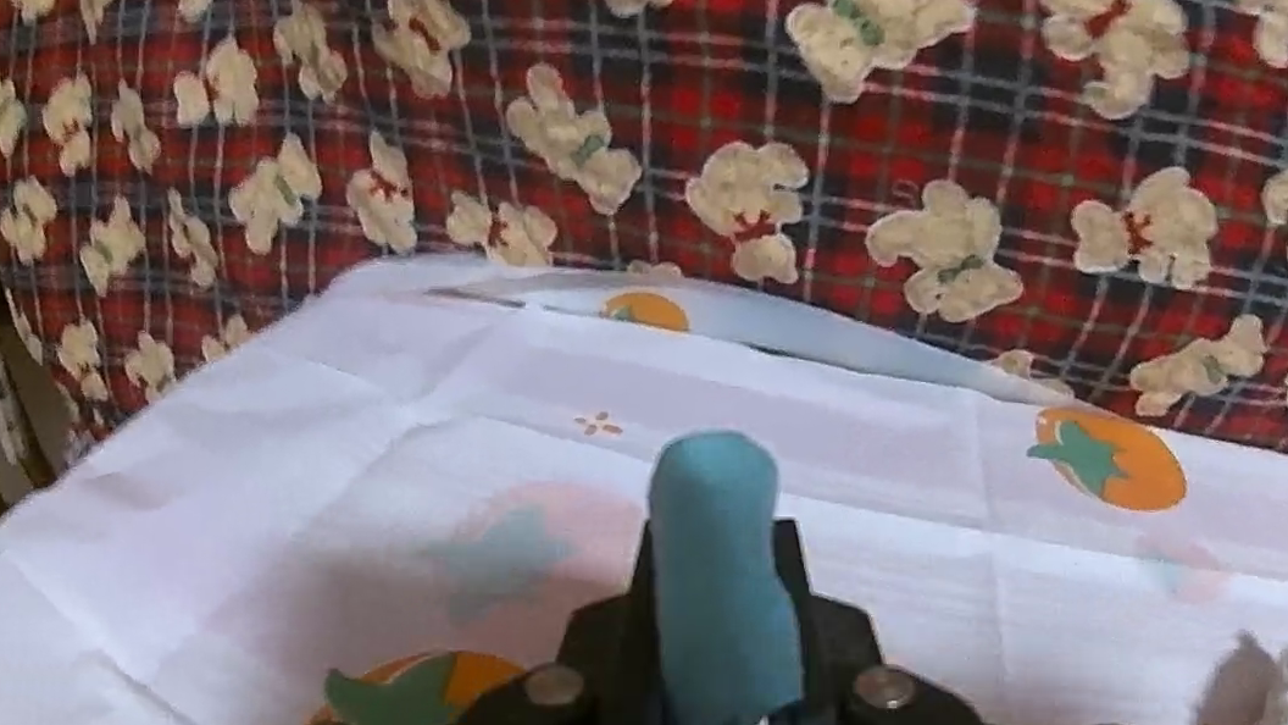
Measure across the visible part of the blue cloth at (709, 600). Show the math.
Real span ≈ 1.5 cm
Endpoints: (655, 604), (787, 595)
Span in the image = √((787 − 655)² + (604 − 595)²) = 132 px
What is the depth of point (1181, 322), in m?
0.32
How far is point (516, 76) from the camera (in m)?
0.34
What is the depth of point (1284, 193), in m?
0.28
